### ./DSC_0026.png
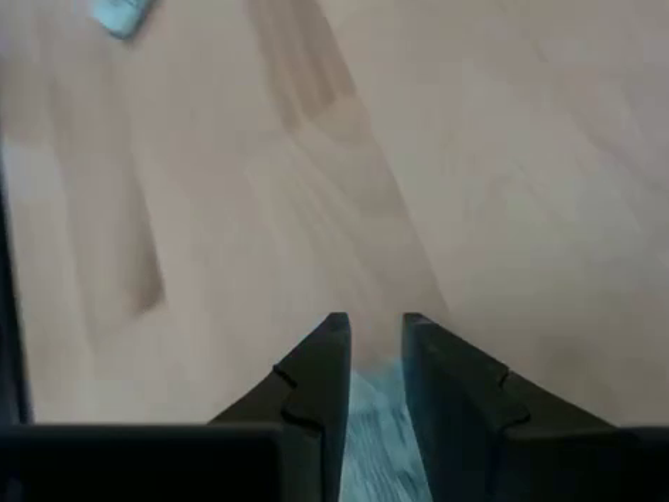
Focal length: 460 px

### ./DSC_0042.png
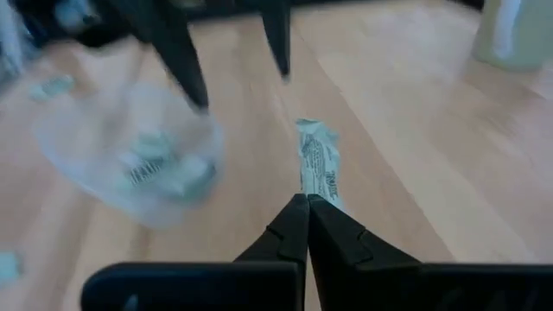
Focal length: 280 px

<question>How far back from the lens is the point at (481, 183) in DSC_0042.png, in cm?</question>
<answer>Around 20.3 centimeters.</answer>
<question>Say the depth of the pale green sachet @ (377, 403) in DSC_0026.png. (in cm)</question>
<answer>12.3 centimeters or so.</answer>
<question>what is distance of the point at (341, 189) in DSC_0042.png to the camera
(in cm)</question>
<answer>20.9 centimeters.</answer>
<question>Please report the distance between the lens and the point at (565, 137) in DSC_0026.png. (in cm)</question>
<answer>10.9 centimeters or so.</answer>
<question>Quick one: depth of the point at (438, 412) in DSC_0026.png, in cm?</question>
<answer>I'd estimate 8.0 centimeters.</answer>
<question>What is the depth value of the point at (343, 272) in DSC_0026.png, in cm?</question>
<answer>The depth is 13.3 centimeters.</answer>
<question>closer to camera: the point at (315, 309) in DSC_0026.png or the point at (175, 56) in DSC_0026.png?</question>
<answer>the point at (315, 309) in DSC_0026.png</answer>
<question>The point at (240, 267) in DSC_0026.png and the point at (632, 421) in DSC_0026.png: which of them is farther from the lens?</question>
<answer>The point at (240, 267) in DSC_0026.png sits farther back.</answer>
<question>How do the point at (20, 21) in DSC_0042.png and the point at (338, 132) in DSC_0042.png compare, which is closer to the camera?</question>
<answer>The point at (338, 132) in DSC_0042.png, I think.</answer>
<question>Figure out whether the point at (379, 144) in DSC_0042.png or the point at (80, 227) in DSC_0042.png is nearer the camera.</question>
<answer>The closer one is the point at (80, 227) in DSC_0042.png.</answer>
